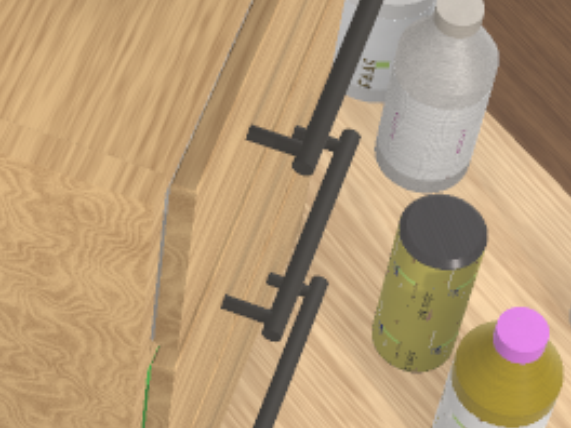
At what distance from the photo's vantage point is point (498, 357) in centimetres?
135.5

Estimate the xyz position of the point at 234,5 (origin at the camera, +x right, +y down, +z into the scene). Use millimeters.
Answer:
(-22, -92, 1023)

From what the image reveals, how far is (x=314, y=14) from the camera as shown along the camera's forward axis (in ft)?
3.924

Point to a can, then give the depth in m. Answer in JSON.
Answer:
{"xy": [429, 282], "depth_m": 1.396}

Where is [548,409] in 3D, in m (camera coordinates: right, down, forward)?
(0.152, 0.113, 1.379)

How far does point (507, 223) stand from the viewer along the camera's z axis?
61.45 inches

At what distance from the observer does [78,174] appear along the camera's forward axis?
3.170 ft

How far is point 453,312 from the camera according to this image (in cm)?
143.1

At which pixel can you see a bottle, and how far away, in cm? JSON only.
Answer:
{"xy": [496, 403], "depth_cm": 136.4}

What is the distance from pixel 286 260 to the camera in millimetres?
1500

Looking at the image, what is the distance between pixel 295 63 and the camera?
1185 millimetres

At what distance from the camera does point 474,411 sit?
4.517 ft
